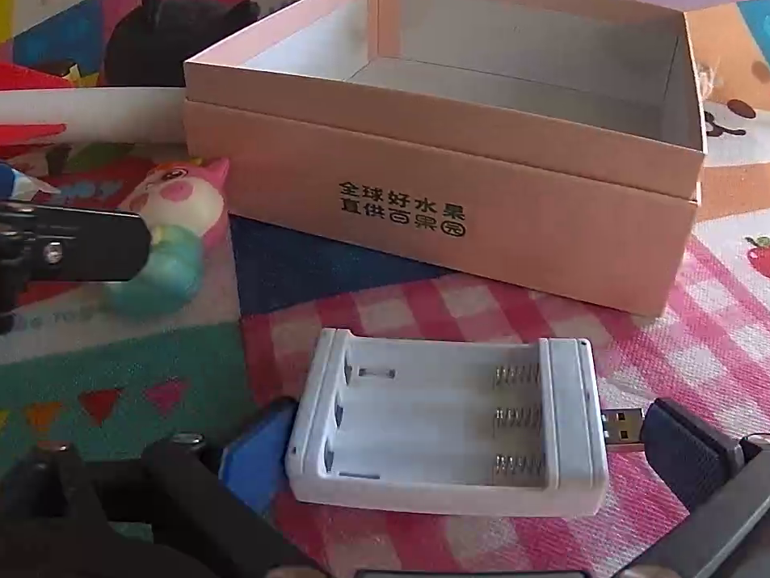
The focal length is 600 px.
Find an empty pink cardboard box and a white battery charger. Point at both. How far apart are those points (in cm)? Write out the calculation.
Empty pink cardboard box: pixel (456, 210), depth ≈ 21.5 cm
White battery charger: pixel (448, 428), depth ≈ 12.2 cm
Difference across the image ≈ 5.3 cm
Depth difference = 21.5 − 12.2 = 9.3 cm
Straight-line distance = √(difference across the image² + depth difference²) = √(5.3² + 9.3²) = 10.7 cm
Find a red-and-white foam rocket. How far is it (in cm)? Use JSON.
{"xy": [85, 113], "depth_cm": 24.8}
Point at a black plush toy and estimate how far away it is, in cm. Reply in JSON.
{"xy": [157, 40], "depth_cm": 28.6}
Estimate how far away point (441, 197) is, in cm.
21.4
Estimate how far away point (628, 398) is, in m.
0.183
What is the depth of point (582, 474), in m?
0.109
